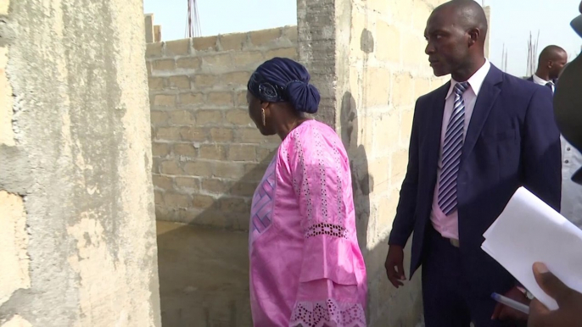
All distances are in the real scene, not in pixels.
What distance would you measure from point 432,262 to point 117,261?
4.65 ft

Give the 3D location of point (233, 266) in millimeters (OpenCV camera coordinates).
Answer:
(-574, 1033, 4508)

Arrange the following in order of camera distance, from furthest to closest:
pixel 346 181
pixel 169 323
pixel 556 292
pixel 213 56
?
pixel 213 56, pixel 169 323, pixel 346 181, pixel 556 292

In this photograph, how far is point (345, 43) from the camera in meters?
2.10

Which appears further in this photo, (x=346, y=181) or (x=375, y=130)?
(x=375, y=130)

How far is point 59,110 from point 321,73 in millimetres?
1360

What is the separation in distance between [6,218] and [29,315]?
0.20 metres

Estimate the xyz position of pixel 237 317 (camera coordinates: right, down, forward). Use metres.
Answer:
(-0.41, 1.18, 3.45)

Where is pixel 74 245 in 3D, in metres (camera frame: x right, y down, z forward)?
(-0.45, 0.17, 0.93)

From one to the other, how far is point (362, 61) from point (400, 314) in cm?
173

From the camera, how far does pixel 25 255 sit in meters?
0.84

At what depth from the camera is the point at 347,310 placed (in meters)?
1.52

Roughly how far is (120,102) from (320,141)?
2.45 ft

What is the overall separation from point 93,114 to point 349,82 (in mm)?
1412

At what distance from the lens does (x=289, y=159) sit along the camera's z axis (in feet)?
5.19

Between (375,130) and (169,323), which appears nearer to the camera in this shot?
(375,130)

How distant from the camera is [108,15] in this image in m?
0.98

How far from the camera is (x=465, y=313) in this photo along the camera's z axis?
1.98 meters

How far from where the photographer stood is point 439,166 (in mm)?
1952

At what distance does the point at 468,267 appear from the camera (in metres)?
1.80

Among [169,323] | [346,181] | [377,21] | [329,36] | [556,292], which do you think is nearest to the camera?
[556,292]

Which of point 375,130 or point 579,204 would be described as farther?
point 375,130

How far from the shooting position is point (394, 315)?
113 inches
